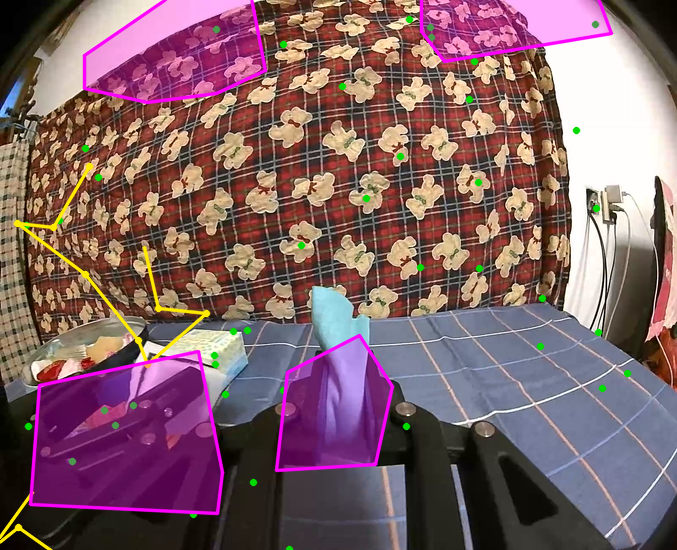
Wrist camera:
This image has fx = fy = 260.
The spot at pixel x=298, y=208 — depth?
Roughly 43.4cm
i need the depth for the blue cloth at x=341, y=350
Roughly 10.0cm
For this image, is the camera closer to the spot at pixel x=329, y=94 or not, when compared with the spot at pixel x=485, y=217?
Yes
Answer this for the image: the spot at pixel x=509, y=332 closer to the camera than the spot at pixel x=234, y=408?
No
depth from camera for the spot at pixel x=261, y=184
Roughly 41.3cm
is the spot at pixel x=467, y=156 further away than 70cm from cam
No
